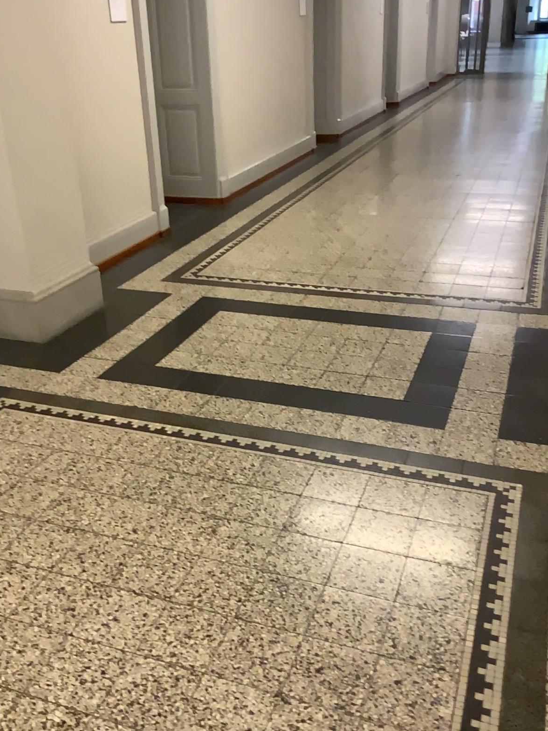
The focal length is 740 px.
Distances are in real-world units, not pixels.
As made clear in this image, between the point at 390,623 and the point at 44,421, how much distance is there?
5.72ft

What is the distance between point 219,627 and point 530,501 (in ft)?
3.78

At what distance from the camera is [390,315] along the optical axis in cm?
411

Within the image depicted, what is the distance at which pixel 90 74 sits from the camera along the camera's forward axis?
4.56 meters

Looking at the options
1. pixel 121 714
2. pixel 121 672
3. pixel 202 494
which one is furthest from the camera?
pixel 202 494

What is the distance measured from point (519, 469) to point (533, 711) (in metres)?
1.07

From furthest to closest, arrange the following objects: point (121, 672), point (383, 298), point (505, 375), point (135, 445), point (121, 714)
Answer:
point (383, 298), point (505, 375), point (135, 445), point (121, 672), point (121, 714)

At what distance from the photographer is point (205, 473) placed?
2720mm

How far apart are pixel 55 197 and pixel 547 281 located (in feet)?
9.49

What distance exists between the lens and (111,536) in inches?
94.1

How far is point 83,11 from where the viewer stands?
4297 millimetres

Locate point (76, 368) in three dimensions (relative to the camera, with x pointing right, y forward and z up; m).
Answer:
(-0.96, 3.58, -0.01)

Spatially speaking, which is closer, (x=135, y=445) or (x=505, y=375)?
(x=135, y=445)

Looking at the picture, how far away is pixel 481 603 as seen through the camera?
2090mm

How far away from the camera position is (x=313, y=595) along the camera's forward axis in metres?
2.13

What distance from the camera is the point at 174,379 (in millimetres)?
3451

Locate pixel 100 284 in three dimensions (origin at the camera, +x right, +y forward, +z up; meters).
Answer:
(-1.09, 4.64, 0.51)

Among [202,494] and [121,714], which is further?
[202,494]

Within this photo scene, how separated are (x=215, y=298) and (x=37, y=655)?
9.00 ft

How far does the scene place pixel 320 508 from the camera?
252 centimetres

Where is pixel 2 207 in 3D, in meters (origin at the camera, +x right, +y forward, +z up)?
(-1.33, 3.62, 0.78)

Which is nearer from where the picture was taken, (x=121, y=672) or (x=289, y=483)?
(x=121, y=672)

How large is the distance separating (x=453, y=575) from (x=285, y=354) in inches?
66.5
